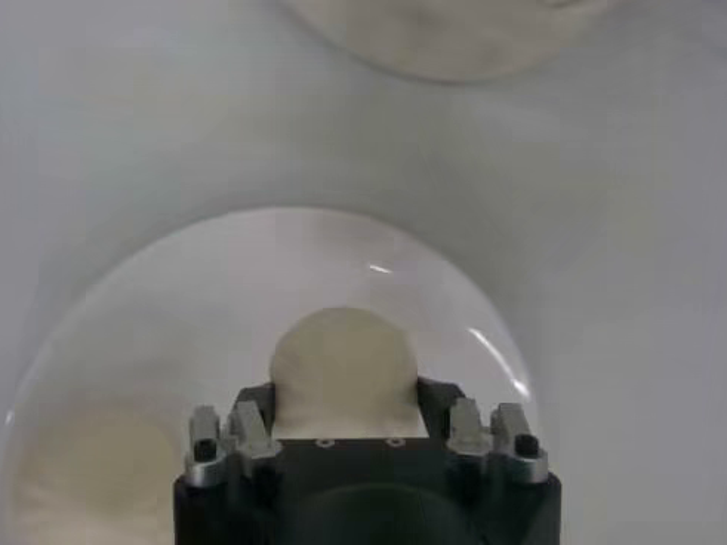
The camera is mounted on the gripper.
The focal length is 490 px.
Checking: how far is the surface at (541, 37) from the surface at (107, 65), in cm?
Approx. 27.9 cm.

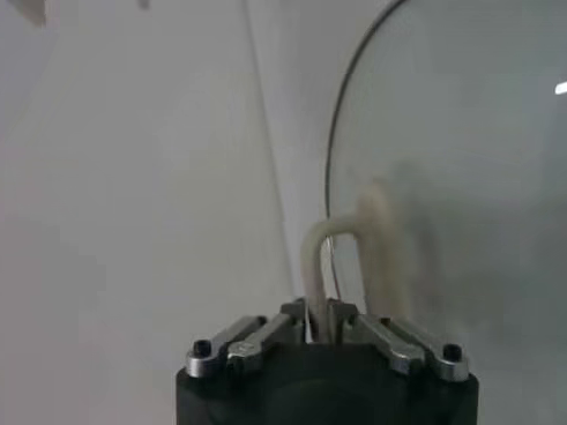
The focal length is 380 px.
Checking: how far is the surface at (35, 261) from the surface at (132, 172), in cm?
Approx. 16.5 cm.

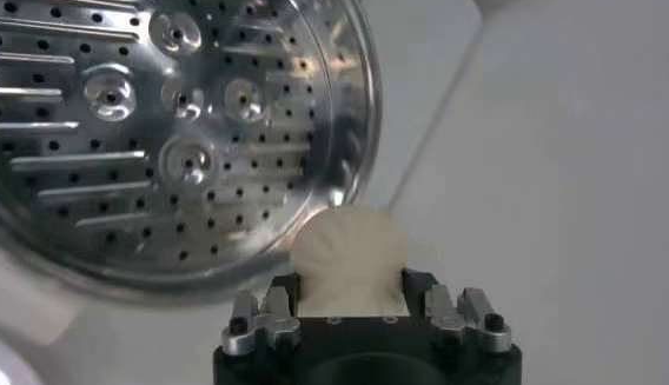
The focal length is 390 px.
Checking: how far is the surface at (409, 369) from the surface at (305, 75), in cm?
Approx. 29.7 cm.

